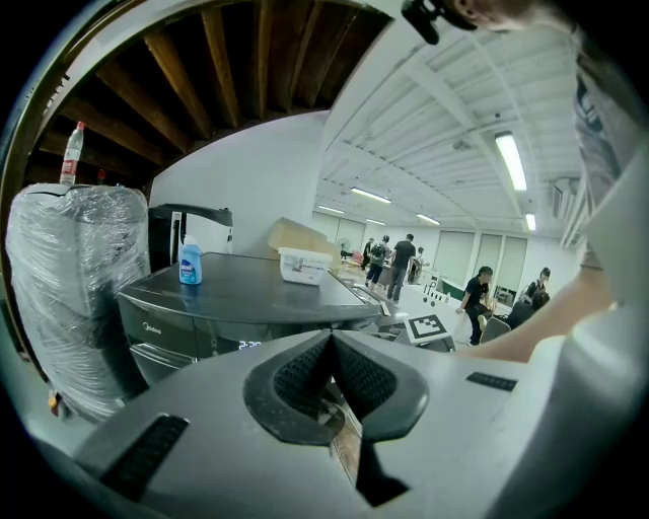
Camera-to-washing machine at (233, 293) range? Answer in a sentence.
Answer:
The depth is 308 mm.
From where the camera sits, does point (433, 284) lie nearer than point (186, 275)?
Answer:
No.
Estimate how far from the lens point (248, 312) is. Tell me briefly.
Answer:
252 mm.
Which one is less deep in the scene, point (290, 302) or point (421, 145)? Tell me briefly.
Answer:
Looks like point (290, 302).
